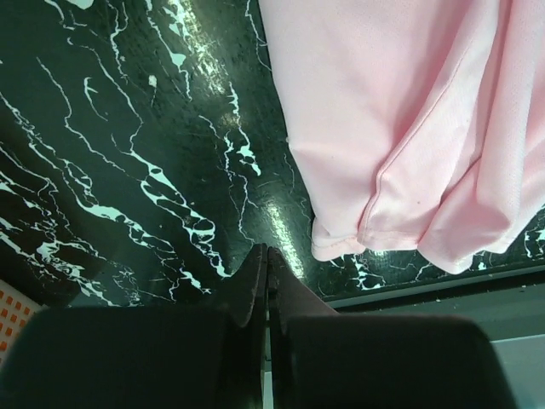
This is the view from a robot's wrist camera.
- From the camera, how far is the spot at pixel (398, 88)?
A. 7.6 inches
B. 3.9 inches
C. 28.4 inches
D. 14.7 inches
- A.
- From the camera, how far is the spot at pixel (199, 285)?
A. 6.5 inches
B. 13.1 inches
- B.
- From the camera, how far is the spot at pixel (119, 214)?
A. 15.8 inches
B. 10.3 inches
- B.
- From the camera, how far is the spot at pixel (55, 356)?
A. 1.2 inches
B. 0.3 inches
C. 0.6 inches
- A.
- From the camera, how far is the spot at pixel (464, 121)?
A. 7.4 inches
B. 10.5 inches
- A.
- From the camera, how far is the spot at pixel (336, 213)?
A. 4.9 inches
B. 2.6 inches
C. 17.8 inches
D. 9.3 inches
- D.
